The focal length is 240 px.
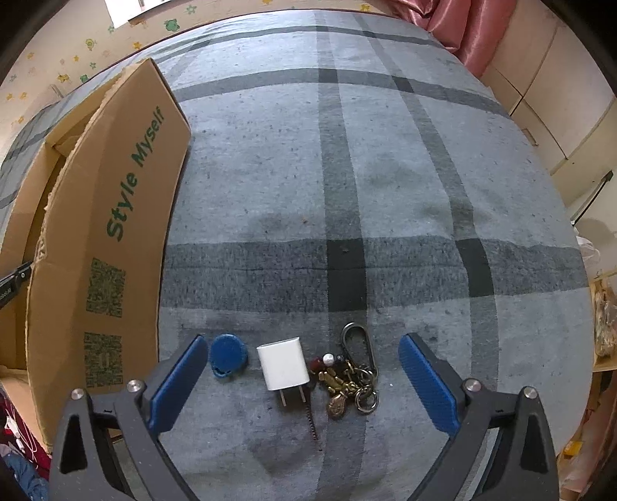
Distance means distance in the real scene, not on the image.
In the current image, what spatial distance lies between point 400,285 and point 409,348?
0.072 metres

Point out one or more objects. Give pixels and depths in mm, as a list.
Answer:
- small blue cap (228, 356): 151 mm
- grey plaid bed cover (386, 173): 197 mm

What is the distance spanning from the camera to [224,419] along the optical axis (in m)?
0.136

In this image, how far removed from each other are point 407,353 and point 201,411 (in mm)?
145

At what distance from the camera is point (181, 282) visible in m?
0.171

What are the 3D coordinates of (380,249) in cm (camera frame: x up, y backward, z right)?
(1.3, -17.4, 5.7)

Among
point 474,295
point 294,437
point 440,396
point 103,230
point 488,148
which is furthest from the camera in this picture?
point 488,148

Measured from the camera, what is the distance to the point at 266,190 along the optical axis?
0.641 feet

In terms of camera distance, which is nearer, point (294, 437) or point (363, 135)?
point (294, 437)

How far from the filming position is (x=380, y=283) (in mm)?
165

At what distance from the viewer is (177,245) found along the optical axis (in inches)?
7.15

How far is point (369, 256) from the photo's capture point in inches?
6.78

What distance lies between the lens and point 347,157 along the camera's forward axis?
205 millimetres

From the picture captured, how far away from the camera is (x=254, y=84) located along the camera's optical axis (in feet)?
0.859

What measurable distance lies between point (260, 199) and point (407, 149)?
0.159m

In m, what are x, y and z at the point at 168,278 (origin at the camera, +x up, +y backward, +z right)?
(-0.009, -0.172, -0.112)

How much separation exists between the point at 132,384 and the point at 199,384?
95 mm

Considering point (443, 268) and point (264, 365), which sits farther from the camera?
point (443, 268)
